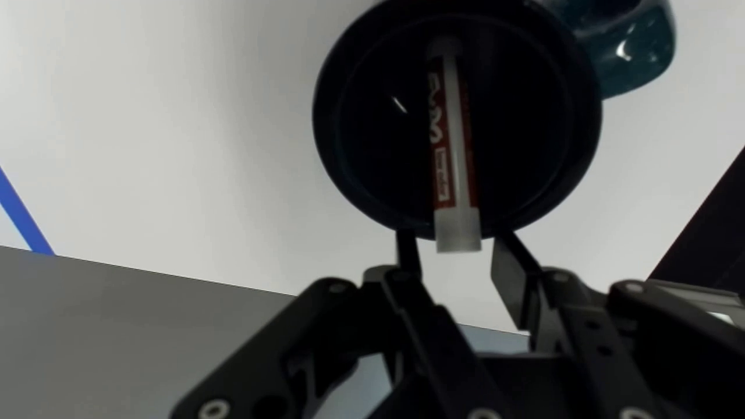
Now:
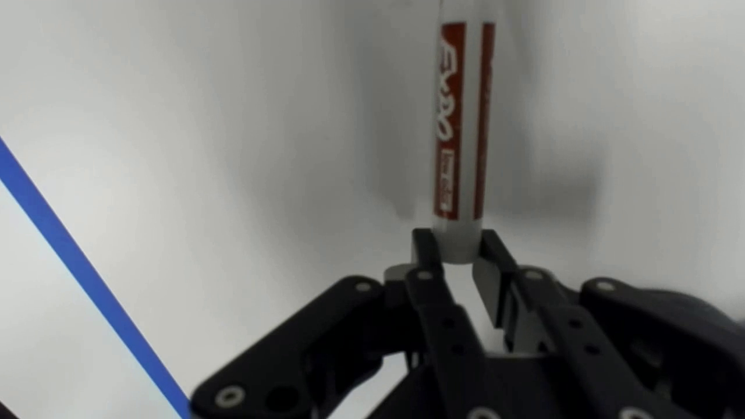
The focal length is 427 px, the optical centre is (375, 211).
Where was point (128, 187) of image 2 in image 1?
out of view
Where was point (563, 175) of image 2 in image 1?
out of view
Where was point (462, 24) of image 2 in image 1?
moved
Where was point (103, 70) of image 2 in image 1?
out of view
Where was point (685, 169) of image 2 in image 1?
out of view
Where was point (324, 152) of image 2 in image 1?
out of view
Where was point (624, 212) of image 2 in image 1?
out of view
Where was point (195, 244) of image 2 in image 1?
out of view
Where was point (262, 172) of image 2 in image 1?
out of view
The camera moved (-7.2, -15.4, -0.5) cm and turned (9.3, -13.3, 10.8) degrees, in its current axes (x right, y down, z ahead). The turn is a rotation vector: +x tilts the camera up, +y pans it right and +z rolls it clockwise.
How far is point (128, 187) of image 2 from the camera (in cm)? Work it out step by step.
Match in image 1: out of view, so can't triangulate
Estimated depth ~ 23.5 cm
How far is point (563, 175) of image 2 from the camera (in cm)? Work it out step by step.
Match in image 1: out of view, so can't triangulate
Estimated depth ~ 17.4 cm
